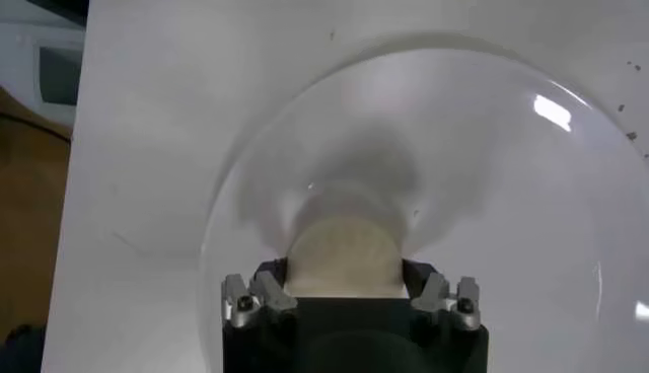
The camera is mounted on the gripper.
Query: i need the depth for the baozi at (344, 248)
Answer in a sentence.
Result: It's roughly 229 mm from the lens.
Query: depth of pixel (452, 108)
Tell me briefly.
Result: Maybe 232 mm.
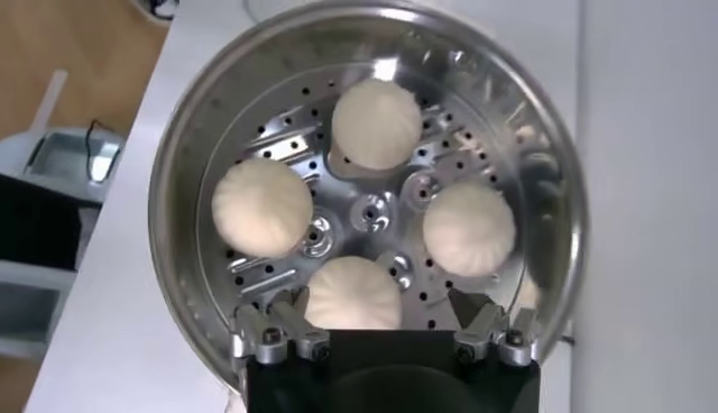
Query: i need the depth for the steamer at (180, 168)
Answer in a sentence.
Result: It's roughly 254 mm from the lens.
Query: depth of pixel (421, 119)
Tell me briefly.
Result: Maybe 309 mm.
